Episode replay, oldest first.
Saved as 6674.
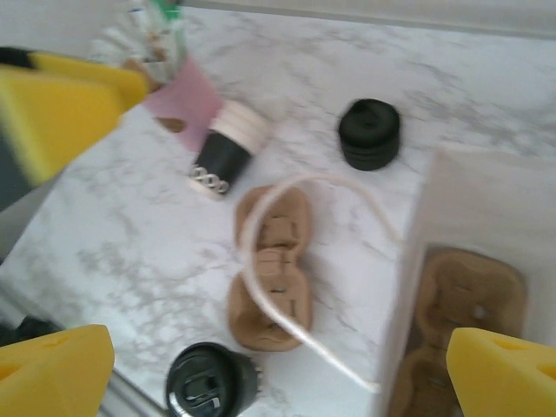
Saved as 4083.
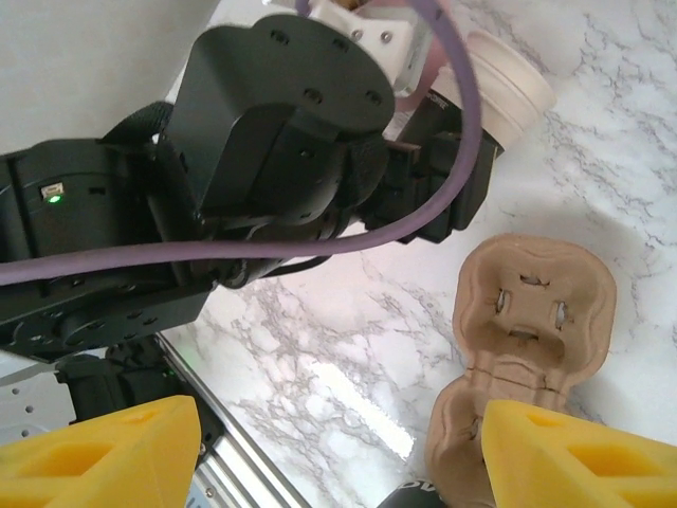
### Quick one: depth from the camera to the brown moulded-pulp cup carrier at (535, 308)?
roughly 0.338m

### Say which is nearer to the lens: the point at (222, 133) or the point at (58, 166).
the point at (222, 133)

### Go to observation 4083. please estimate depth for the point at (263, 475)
roughly 0.444m

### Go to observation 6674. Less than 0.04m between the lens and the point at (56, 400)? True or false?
false

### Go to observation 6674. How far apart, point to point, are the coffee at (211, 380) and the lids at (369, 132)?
roughly 0.351m

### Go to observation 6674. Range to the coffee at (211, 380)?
roughly 0.336m

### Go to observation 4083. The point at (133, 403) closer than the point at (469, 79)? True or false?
false

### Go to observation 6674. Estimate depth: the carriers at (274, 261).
roughly 0.438m

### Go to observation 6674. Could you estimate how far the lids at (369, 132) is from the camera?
roughly 0.454m

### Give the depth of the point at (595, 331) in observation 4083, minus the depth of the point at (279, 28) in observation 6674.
-0.389m

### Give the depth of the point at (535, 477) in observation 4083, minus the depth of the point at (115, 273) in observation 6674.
-0.504m

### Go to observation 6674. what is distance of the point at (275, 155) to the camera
roughly 0.563m

